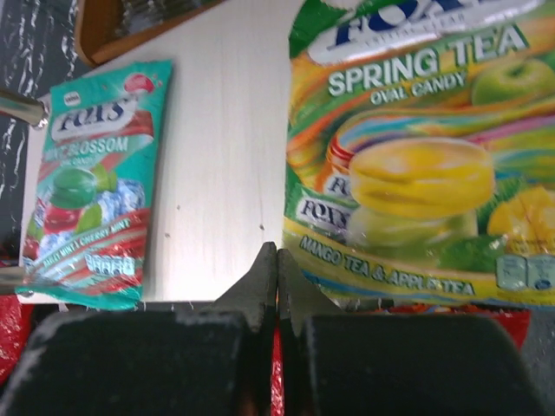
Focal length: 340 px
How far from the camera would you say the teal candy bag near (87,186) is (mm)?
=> Estimated at 237mm.
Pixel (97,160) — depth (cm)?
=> I'd estimate 23.8cm.
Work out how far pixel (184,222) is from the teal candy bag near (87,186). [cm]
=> approx 7.9cm
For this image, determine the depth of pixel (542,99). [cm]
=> It's about 11.0cm away.
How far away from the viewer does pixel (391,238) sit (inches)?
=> Depth: 5.1in.
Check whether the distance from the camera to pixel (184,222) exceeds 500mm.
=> no
